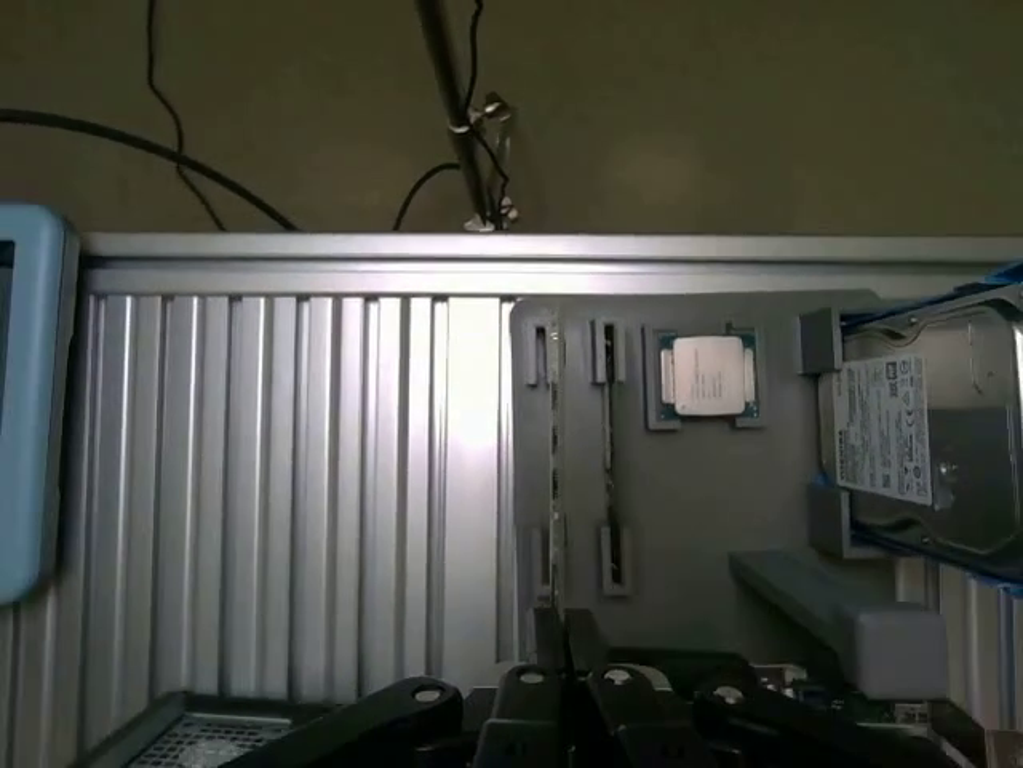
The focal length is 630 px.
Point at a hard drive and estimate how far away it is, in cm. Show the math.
Location: (921, 432)
Edge pixels: (920, 306), (920, 552)
Span in the image = 552 - 306 = 246 px
Physical span ≈ 10.1 cm
Distance from the camera = focal length × physical span / span in the image = 630 × 10.1 / 246 = 25.9 cm
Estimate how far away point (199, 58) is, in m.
1.24
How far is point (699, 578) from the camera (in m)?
0.34
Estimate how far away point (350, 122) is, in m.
1.22
